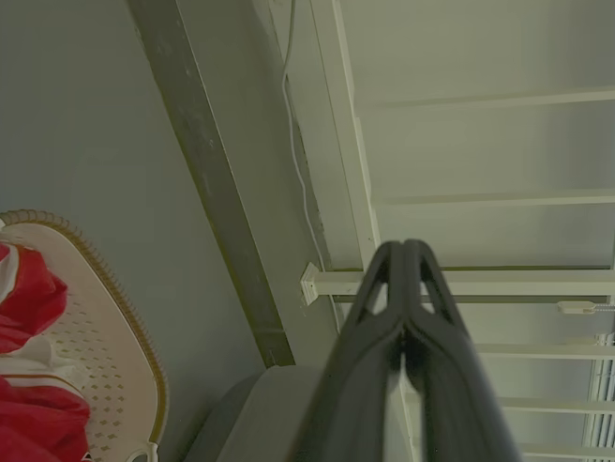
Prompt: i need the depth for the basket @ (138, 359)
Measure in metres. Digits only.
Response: 0.506

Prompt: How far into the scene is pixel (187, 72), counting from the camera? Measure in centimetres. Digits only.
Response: 70.7

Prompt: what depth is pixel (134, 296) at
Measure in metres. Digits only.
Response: 0.671

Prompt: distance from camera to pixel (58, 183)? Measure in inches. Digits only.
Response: 22.3

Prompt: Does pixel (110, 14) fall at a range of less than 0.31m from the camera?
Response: No.

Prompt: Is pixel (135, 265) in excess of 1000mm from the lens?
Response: No.

